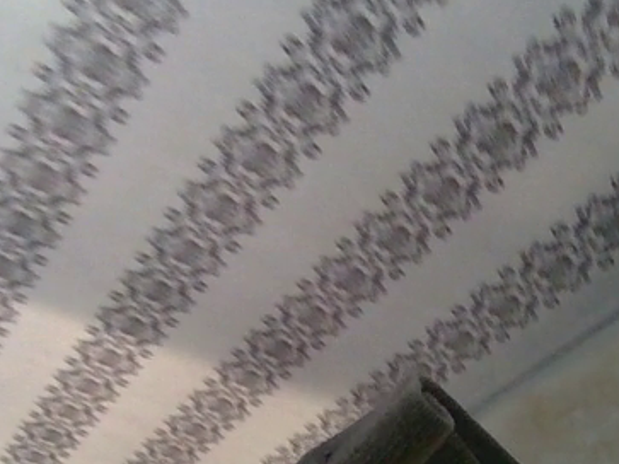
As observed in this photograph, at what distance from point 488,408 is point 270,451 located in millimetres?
271

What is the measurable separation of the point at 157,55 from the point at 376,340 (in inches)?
13.26

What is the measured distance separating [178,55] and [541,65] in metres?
0.251

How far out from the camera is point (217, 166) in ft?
1.765

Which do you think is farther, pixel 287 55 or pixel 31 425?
pixel 31 425

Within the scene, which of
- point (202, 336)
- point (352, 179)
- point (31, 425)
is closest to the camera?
point (352, 179)

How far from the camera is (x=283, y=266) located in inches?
23.68

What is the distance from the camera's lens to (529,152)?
51.9 centimetres

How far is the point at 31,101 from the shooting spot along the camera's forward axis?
50.7 cm

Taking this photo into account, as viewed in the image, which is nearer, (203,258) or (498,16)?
(498,16)

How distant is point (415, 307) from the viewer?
626 mm

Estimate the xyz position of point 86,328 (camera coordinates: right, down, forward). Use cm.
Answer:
(-22.5, 9.7, 66.4)

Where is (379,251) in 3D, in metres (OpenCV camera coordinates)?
(0.060, 0.018, 0.587)

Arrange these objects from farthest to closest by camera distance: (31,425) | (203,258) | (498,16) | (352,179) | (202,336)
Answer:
1. (31,425)
2. (202,336)
3. (203,258)
4. (352,179)
5. (498,16)

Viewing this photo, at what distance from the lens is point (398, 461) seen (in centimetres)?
8.0

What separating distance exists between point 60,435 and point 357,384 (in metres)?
0.371

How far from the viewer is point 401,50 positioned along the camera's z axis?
0.474m

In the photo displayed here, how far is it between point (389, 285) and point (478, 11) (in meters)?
0.250

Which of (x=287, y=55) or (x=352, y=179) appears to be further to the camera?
(x=352, y=179)

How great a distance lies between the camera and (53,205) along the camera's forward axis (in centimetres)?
56.7

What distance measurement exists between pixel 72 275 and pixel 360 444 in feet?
1.918

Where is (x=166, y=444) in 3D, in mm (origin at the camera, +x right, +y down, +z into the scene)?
(-174, 257, 786)

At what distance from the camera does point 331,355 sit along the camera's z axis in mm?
674
